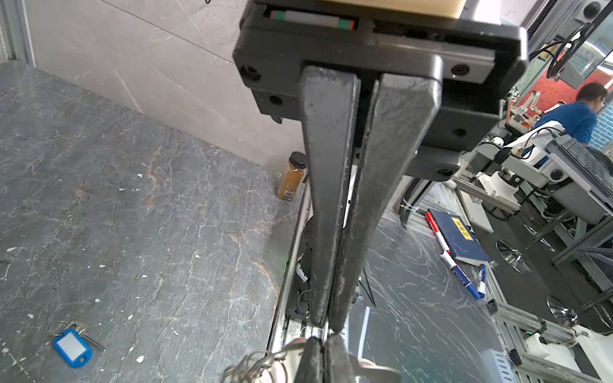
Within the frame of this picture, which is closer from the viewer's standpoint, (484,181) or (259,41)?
(259,41)

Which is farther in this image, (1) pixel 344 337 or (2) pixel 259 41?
(1) pixel 344 337

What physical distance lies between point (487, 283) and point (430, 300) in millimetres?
247

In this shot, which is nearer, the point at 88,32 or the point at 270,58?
the point at 270,58

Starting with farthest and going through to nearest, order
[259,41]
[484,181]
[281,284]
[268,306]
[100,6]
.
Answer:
[484,181] > [100,6] > [281,284] > [268,306] > [259,41]

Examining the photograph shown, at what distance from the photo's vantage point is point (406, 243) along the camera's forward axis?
2.356 feet

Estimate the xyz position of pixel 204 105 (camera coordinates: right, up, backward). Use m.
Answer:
(-0.258, 0.205, -0.739)

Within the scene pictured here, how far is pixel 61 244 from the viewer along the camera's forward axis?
0.425 meters

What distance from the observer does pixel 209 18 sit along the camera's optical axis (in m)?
0.624

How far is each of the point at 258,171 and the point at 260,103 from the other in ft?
1.924

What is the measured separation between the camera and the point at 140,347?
0.369 metres

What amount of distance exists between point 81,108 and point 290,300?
1.947 ft

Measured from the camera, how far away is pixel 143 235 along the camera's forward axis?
48.1cm

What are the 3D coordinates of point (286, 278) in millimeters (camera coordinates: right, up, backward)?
(-36, -149, -518)

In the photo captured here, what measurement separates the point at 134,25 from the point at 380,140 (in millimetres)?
776

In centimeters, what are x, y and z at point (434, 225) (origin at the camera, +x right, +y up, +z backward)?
(38.6, -9.5, -81.2)

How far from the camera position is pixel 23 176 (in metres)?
0.481

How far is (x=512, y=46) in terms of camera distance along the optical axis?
3.47 inches

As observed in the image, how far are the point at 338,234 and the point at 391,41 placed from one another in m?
0.062

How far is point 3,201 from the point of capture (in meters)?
0.442

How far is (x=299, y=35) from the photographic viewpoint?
95mm

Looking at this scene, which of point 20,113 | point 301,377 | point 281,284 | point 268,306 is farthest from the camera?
point 20,113
